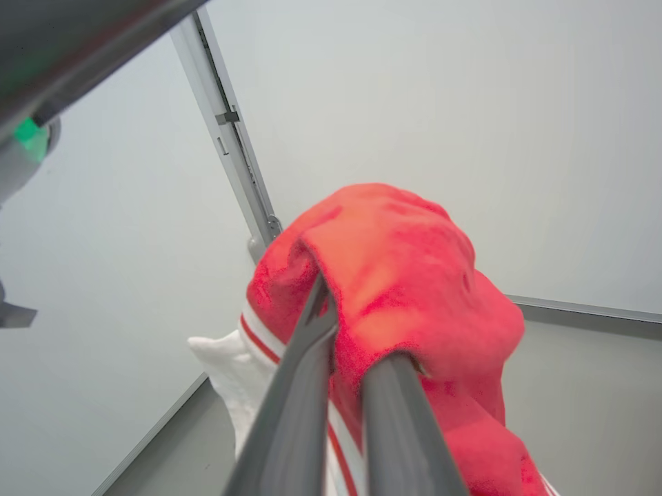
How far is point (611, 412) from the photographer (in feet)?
1.684

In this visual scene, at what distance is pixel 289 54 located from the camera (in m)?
0.607

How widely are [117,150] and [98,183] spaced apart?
0.058 m

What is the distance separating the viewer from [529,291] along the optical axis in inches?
25.29

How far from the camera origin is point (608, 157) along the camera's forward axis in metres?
0.470

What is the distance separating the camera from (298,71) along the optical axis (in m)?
0.618

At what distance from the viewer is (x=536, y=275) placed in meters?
0.617

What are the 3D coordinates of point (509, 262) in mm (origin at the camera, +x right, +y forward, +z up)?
(336, 629, -27)

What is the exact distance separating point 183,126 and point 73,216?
0.235m

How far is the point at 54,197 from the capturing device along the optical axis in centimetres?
43.9

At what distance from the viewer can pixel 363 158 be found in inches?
25.82

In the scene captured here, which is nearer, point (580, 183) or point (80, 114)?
point (80, 114)

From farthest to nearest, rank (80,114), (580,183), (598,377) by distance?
(598,377) → (580,183) → (80,114)

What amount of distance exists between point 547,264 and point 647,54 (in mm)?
339

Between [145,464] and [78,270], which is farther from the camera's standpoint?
[145,464]

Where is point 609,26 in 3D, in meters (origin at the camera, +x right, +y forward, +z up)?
(0.344, 0.395, 0.274)

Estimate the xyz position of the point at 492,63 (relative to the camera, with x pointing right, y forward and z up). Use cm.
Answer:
(23.1, 47.5, 26.4)

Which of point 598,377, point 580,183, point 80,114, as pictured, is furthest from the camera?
point 598,377

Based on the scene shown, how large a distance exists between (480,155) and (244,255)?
0.506 metres

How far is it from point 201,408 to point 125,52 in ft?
2.444

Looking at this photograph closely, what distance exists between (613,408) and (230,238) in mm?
739

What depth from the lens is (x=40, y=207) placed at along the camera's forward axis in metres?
0.427
